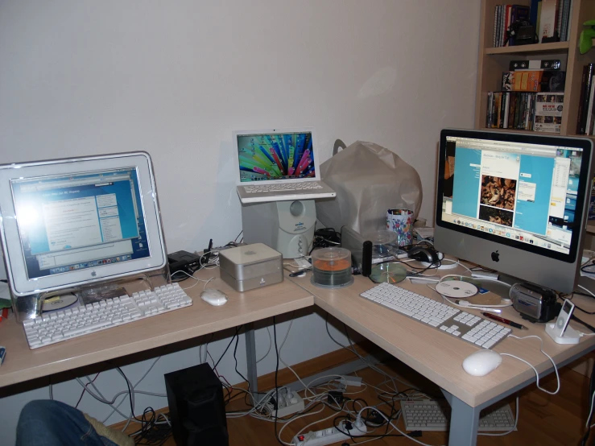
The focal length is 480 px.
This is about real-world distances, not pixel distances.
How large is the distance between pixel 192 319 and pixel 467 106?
76.0 inches

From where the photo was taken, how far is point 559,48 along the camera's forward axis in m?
2.19

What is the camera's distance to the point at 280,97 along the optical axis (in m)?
2.00

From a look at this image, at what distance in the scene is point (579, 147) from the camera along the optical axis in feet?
3.96

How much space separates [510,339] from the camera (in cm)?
119

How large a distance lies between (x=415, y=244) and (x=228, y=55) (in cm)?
104

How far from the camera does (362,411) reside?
206cm

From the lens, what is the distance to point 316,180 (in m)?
1.90

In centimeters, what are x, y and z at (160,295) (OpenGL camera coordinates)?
(-42, -22, -145)

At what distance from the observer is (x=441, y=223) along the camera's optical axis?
5.38ft

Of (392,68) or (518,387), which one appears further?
(392,68)

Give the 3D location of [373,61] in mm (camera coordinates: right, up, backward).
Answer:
(348, 742, -2191)

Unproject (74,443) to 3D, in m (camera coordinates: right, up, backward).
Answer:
(-0.40, -0.40, -0.86)

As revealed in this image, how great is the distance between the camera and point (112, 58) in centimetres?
167

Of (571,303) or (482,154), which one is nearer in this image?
(571,303)

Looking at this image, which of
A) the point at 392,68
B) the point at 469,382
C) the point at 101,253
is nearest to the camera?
the point at 469,382

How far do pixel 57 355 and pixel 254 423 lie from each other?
1.08m

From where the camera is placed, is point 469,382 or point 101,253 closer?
point 469,382

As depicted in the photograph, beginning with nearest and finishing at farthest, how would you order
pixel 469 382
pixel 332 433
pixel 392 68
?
pixel 469 382
pixel 332 433
pixel 392 68

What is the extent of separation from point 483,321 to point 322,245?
2.50ft

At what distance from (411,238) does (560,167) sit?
0.69 meters

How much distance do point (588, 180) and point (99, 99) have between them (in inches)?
60.8

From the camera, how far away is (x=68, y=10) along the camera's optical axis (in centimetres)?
158
